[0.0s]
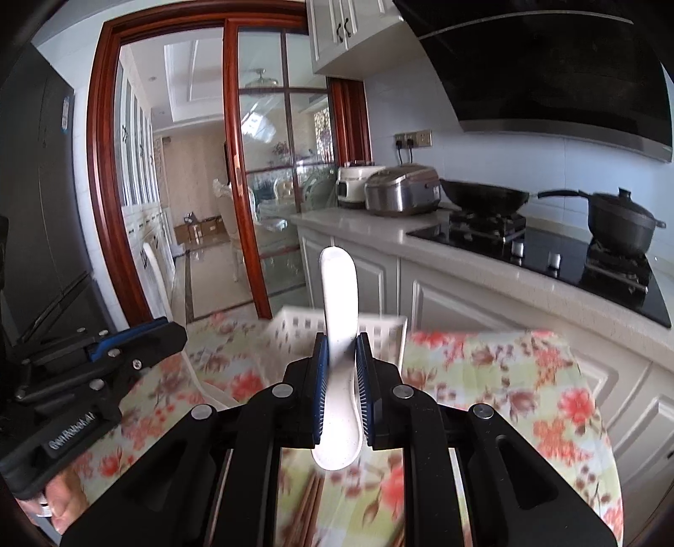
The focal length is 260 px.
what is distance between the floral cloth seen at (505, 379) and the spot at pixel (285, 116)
1.60 m
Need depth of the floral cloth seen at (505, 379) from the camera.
0.33 m
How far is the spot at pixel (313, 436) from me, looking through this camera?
0.07 m
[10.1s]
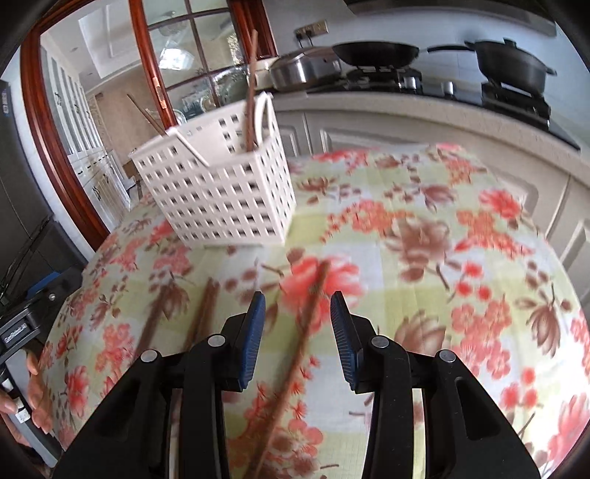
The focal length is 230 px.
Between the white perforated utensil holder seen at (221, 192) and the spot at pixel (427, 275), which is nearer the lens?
The spot at pixel (427, 275)
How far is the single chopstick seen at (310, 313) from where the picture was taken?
0.18 m
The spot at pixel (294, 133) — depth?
0.75 m
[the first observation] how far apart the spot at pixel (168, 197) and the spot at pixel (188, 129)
1.47 m
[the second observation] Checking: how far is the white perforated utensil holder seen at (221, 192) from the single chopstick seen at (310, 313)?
0.14 m
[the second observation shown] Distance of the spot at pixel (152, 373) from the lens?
0.06 m
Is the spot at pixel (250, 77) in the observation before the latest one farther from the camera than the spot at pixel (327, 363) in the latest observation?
Yes
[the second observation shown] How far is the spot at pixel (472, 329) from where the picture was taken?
0.13 m
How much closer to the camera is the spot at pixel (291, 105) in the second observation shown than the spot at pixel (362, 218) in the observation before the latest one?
0.46 m
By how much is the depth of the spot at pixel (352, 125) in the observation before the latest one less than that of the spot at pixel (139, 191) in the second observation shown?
1.76 m
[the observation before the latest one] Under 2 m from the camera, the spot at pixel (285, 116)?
Yes
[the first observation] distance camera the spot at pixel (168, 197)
4.39 m
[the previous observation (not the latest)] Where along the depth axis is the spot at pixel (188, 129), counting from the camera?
4.00 m
